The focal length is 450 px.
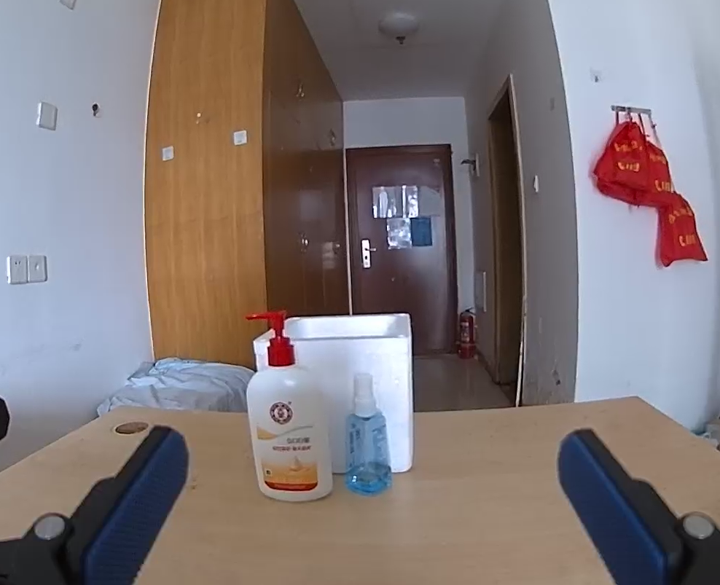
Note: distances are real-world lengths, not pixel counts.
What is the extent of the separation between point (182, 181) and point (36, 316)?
90.7 cm

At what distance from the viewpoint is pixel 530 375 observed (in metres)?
2.312

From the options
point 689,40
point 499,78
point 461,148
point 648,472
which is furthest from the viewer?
point 461,148

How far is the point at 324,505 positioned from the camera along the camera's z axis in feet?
1.379

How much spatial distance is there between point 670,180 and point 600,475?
1847 mm

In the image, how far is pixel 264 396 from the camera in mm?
420

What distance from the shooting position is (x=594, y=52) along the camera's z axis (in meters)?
1.504

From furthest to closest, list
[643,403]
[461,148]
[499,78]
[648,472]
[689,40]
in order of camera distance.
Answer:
[461,148]
[499,78]
[689,40]
[643,403]
[648,472]

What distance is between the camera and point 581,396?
1.642 m

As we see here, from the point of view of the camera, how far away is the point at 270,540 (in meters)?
0.358

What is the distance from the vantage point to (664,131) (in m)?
1.497

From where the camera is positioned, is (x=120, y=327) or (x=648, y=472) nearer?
(x=648, y=472)

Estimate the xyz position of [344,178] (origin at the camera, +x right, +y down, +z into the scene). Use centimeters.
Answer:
(-15.2, -109.2, 418.2)

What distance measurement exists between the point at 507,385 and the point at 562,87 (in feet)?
7.277

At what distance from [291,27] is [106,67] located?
114.2cm

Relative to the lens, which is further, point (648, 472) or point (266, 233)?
point (266, 233)

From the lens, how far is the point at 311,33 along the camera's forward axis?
105.88 inches

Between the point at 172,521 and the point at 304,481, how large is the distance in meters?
0.145

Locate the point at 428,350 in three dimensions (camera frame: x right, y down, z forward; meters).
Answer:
(0.663, 0.560, 4.308)

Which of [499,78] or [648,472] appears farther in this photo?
[499,78]

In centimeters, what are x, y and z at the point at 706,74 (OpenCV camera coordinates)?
(161.3, -104.1, 143.6)

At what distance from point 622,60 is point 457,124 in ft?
8.799

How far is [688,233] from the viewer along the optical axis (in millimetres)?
1438
